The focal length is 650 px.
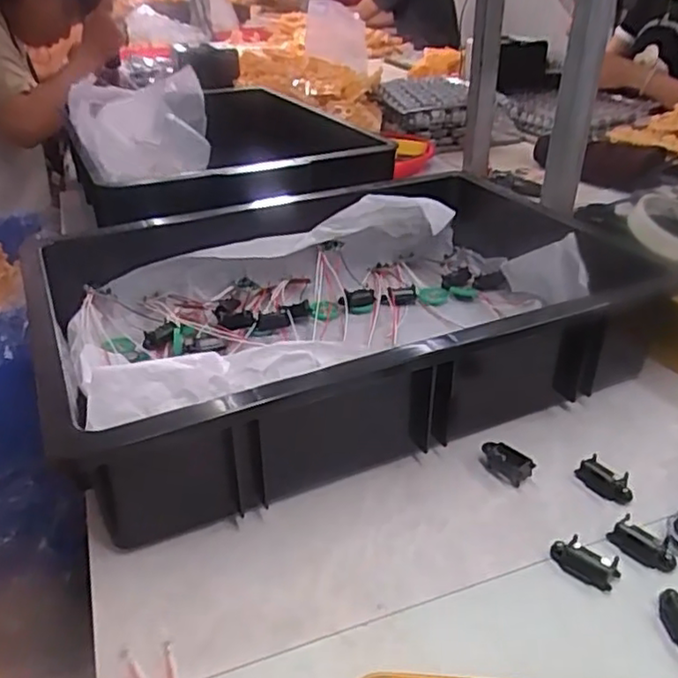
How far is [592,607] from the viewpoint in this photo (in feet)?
1.114

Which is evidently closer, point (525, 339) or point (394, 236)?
point (525, 339)

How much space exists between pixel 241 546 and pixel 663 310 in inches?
14.44

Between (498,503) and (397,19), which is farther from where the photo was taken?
(397,19)

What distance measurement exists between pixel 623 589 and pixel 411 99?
90.7 centimetres

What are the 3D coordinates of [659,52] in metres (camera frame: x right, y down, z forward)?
(0.646, -0.577, 1.308)

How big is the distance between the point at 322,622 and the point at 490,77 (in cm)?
82.4

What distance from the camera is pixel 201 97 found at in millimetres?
1075

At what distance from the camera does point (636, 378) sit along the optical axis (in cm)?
51.5

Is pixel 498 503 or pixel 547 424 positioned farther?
pixel 547 424

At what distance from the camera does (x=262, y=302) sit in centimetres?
62.6

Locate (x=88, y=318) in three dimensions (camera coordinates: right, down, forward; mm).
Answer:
(-212, -17, 550)

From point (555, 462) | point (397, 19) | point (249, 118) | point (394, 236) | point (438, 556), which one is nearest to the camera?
point (438, 556)

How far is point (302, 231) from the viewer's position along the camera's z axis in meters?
0.610

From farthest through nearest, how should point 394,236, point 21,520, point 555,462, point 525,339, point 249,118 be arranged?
point 249,118, point 21,520, point 394,236, point 525,339, point 555,462

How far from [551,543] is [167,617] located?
215 millimetres

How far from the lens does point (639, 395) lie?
19.54 inches

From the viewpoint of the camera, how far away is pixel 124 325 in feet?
1.854

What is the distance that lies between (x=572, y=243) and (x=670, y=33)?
3.404 ft

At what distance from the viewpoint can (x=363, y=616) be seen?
1.109 ft

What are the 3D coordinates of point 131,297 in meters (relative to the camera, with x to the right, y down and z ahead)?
(-0.186, -0.037, 0.584)

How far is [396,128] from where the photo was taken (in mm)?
1094
